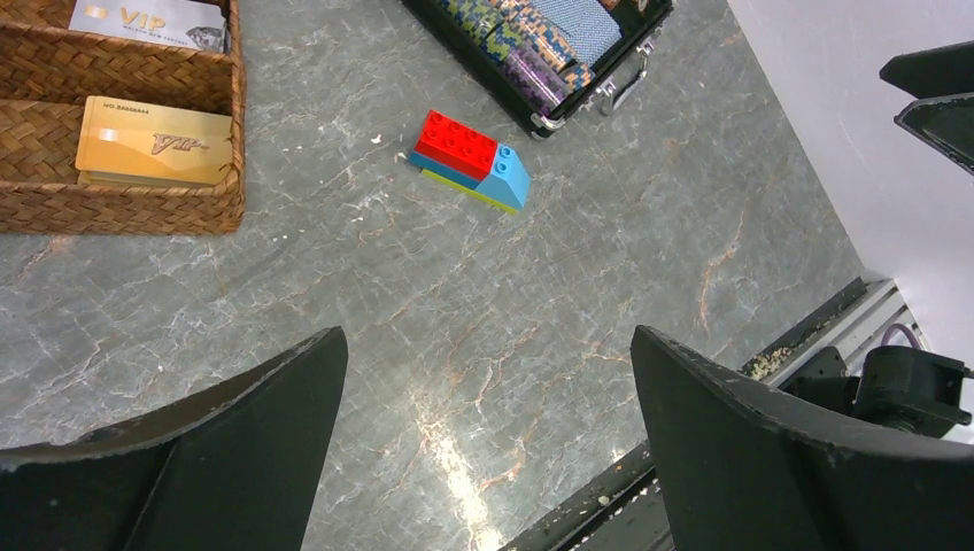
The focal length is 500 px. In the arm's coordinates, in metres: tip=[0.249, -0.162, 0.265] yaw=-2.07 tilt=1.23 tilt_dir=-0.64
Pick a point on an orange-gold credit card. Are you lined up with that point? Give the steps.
Orange-gold credit card: pixel (156, 142)
Spot straight below the gripper: (358, 401)
Gap right in the picture ≈ -0.153 m
Gap up in the picture ≈ 0.160 m
Picture right, in the arm's axes = (cos(yaw), sin(yaw)) = (cos(-2.07), sin(-2.07)) = (-0.479, -0.878)
Picture up, in the arm's axes = (-sin(yaw), cos(yaw)) = (0.878, -0.479)
Move = gap right × picture right + gap up × picture up = -0.153 × (-0.479, -0.878) + 0.160 × (0.878, -0.479) = (0.214, 0.058) m
Goal = tip + move = (0.249, -0.162) + (0.214, 0.058) = (0.463, -0.104) m
Length of the move = √(0.214² + 0.058²) = 0.222 m
Lined up (within 0.02 m)? 0.222 ≥ 0.02, so no
